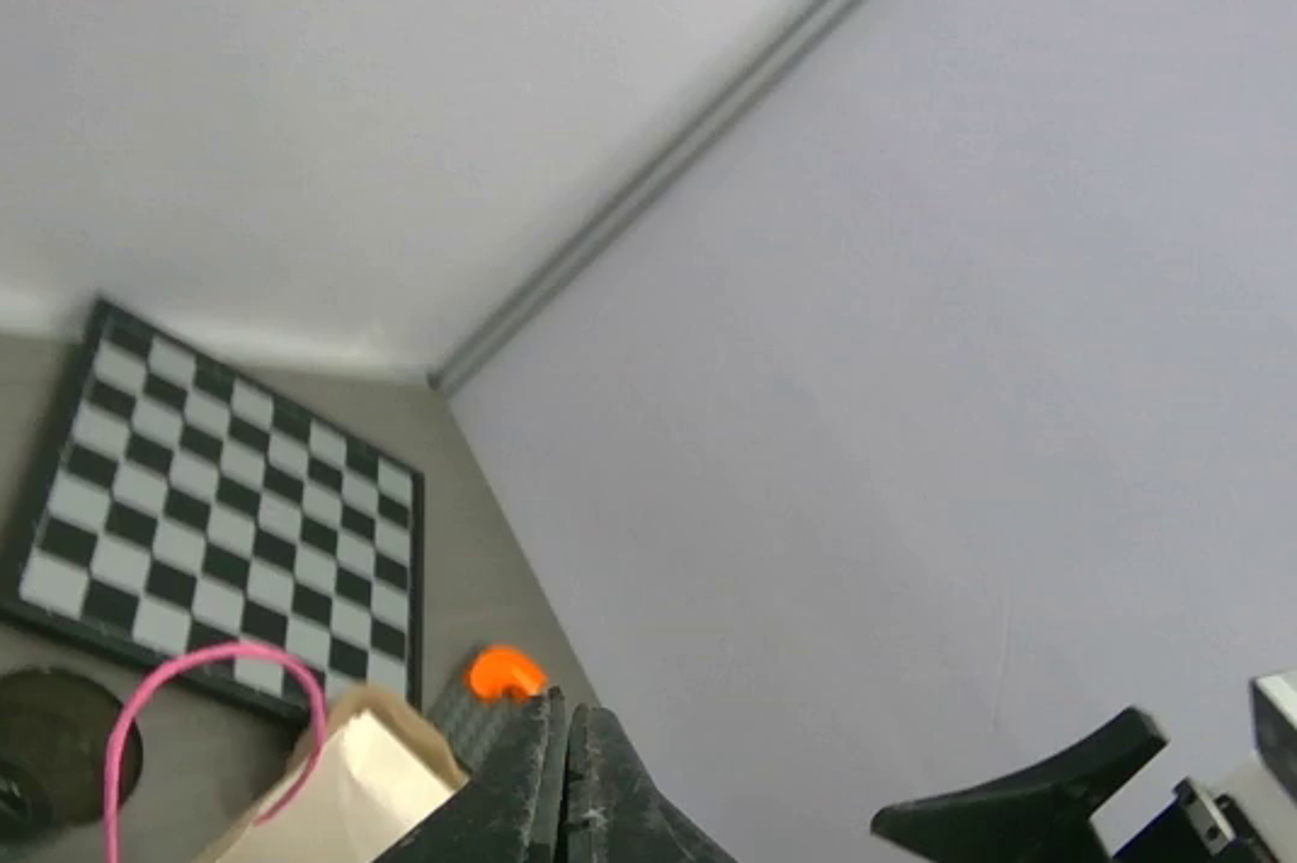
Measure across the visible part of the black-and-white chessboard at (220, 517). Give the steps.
Physical span: about 30.9 cm
Edges: (40, 454), (419, 588)
Span in the image = sqrt((419 - 40)^2 + (588 - 454)^2) = 402 px
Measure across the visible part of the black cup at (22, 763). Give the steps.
Physical span: about 9.9 cm
Edges: (4, 862), (40, 669)
Span in the image = sqrt((40 - 4)^2 + (862 - 669)^2) = 196 px
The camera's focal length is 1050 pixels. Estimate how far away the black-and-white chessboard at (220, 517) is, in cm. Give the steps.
Distance = focal length * physical span / span in the image = 1050 * 30.9 / 402 = 80.7 cm
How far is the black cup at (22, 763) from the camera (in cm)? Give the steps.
Distance = focal length * physical span / span in the image = 1050 * 9.9 / 196 = 53.0 cm
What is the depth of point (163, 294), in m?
0.853
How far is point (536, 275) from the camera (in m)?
1.082
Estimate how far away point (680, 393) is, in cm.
101.3
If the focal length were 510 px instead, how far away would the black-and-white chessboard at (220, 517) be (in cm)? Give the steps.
Distance = focal length * physical span / span in the image = 510 * 30.9 / 402 = 39.2 cm
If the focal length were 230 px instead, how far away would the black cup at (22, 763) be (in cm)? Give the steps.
Distance = focal length * physical span / span in the image = 230 * 9.9 / 196 = 11.6 cm
